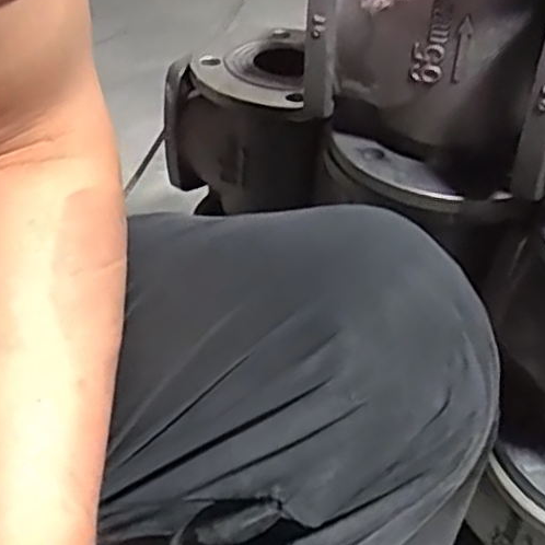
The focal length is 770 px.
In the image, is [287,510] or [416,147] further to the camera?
[416,147]

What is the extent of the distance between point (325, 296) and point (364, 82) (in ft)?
0.821

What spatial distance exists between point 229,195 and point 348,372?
0.472 meters

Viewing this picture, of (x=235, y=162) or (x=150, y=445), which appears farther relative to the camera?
(x=235, y=162)

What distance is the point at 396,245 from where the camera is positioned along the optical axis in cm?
30.6

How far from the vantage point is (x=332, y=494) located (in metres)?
0.318

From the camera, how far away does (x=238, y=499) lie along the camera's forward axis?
1.135 feet

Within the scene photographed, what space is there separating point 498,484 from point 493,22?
0.348 metres

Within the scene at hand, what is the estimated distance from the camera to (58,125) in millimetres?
327

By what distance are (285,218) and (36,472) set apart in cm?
13.5

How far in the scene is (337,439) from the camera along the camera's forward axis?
1.000 feet

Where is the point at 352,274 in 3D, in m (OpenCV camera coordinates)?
(0.031, 0.001, 0.296)

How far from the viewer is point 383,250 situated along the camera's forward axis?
0.301 meters

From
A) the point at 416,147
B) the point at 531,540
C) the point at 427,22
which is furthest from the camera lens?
the point at 531,540

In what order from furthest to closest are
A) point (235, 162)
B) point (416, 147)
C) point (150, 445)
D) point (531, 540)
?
point (235, 162) → point (531, 540) → point (416, 147) → point (150, 445)

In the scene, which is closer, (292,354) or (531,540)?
(292,354)

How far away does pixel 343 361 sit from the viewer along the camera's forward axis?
0.978ft

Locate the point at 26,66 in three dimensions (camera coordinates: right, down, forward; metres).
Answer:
(-0.098, -0.082, 0.309)

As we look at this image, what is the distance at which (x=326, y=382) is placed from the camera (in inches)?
11.88

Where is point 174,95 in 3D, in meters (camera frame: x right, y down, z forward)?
(-0.094, -0.171, 0.743)

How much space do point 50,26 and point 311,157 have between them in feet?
1.417

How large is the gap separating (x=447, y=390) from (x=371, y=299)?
0.046 meters

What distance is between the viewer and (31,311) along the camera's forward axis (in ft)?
1.011
